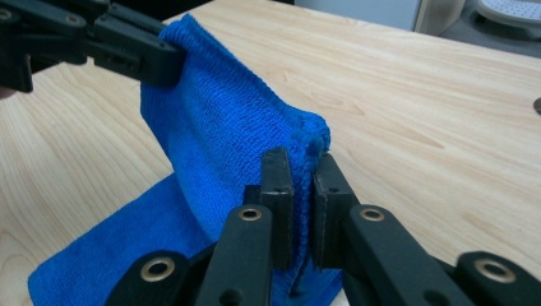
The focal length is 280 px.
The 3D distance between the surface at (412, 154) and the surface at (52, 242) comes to 28 centimeters.
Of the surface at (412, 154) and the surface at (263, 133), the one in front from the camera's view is the surface at (263, 133).
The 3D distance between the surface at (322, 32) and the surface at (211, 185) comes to 35 centimeters.
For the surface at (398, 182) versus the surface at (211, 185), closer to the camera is the surface at (211, 185).
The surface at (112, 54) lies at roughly 13 centimeters from the camera.
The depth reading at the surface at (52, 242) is 20 centimeters.
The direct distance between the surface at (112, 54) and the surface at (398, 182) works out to 20 centimeters.
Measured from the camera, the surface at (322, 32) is 40 centimeters away.
